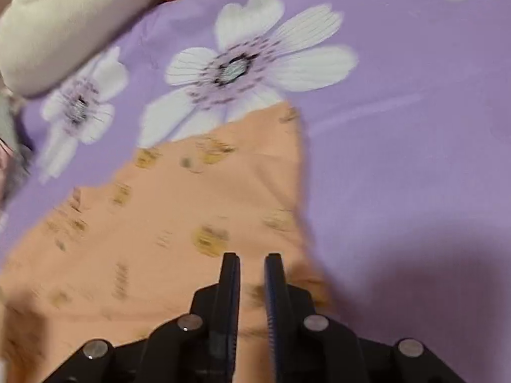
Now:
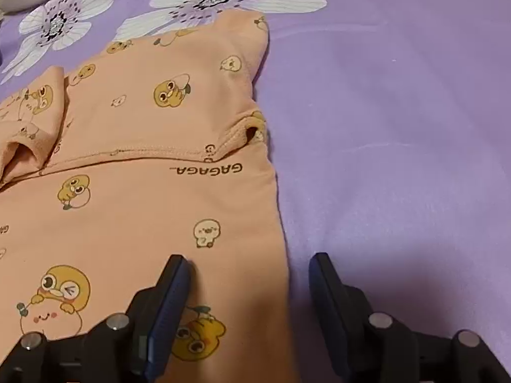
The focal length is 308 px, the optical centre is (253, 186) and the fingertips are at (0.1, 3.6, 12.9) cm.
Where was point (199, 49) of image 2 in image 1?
[230, 186]
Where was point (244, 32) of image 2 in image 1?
[273, 147]
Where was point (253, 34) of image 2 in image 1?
[284, 149]
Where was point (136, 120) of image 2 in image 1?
[187, 272]
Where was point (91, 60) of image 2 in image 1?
[124, 178]
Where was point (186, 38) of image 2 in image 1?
[215, 169]
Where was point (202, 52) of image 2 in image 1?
[234, 191]
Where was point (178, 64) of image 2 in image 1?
[211, 203]
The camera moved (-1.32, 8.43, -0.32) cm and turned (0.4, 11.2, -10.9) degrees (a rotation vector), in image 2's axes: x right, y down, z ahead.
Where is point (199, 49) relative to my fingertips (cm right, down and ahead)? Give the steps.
Same point in image 1: (230, 186)
Lens distortion: too large to triangulate
Estimated depth ≈ 20.1 cm
Right of the camera ≈ -3.9 cm
Down from the camera ≈ -9.7 cm
Offset = (right, down, depth) - fingertips = (-3.9, -9.7, 20.1) - (0.1, 3.6, 12.9) = (-4.0, -13.3, 7.2) cm
If I closed now, would that point be between the fingertips? no
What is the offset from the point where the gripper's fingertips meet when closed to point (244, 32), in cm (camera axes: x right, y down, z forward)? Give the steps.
Same point in image 1: (273, 147)
Lens distortion: too large to triangulate
Estimated depth ≈ 21.3 cm
Right of the camera ≈ -0.7 cm
Down from the camera ≈ -11.7 cm
Offset = (right, down, depth) - fingertips = (-0.7, -11.7, 21.3) - (0.1, 3.6, 12.9) = (-0.8, -15.3, 8.4) cm
If I closed now, would that point be between the fingertips? no
